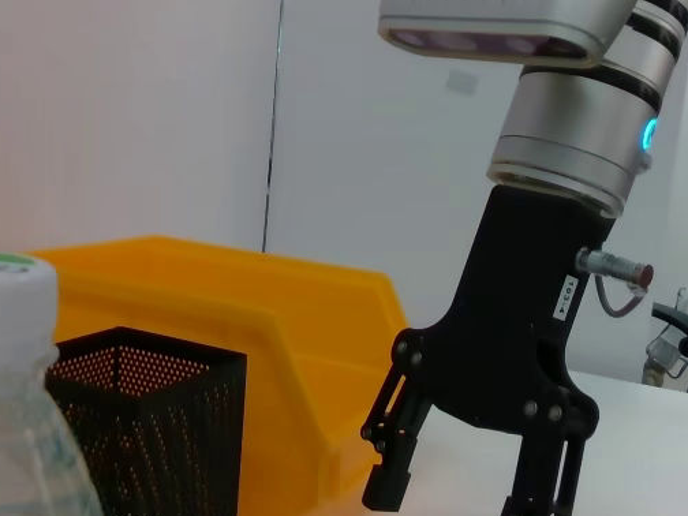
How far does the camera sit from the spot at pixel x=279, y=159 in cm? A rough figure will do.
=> 88 centimetres.
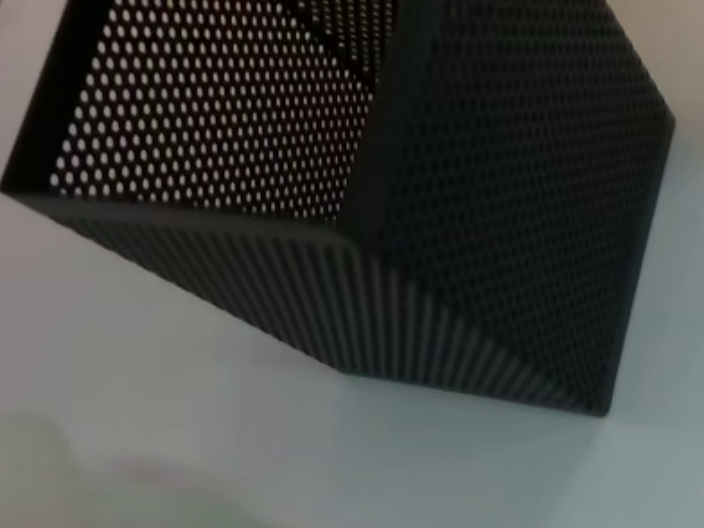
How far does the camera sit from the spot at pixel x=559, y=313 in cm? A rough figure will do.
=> 20 centimetres.
